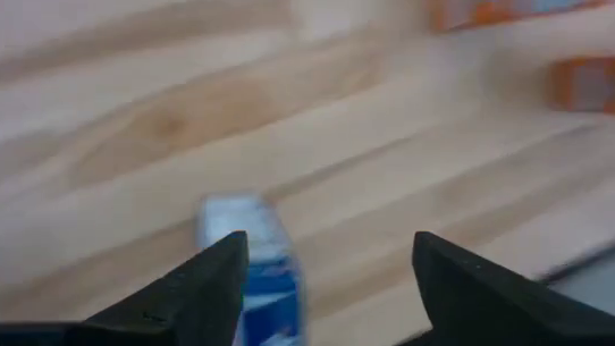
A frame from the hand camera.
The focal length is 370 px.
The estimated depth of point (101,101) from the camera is 22cm.
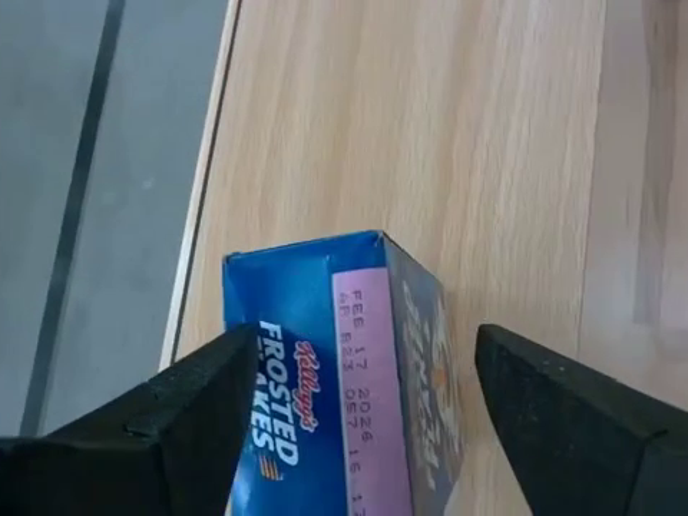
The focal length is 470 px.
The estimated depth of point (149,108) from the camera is 143cm.
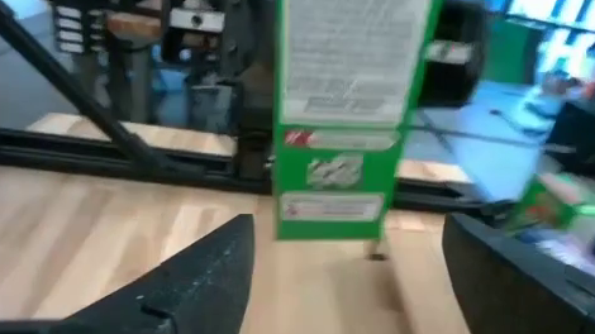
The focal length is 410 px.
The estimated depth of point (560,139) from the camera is 318cm.
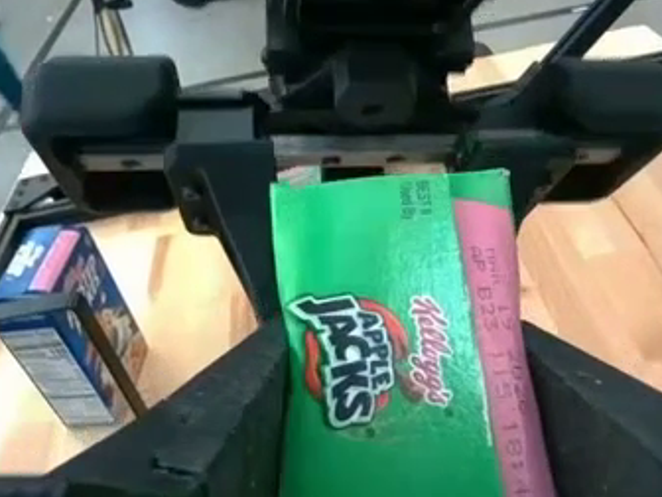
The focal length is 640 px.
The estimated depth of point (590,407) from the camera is 8cm.
